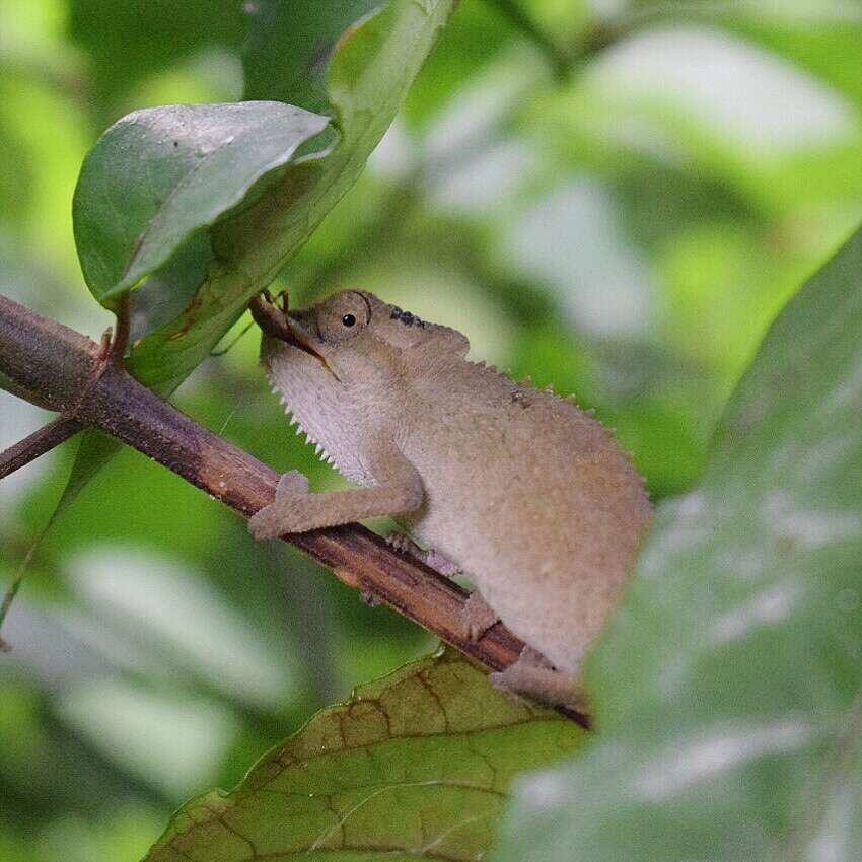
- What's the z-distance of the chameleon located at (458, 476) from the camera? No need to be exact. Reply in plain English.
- The distance between the lens and the chameleon located at (458, 476) is 225mm.
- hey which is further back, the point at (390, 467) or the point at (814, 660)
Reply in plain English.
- Ranking the point at (390, 467) and the point at (814, 660) by depth, the farther comes out as the point at (390, 467).
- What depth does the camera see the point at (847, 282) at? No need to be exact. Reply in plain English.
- As far as I can tell, the point at (847, 282) is 158mm from the camera.
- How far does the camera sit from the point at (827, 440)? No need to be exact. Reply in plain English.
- The point at (827, 440) sits 150mm from the camera.
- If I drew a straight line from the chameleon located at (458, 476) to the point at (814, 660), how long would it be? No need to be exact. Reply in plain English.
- The distance separating the chameleon located at (458, 476) and the point at (814, 660) is roughly 80mm.
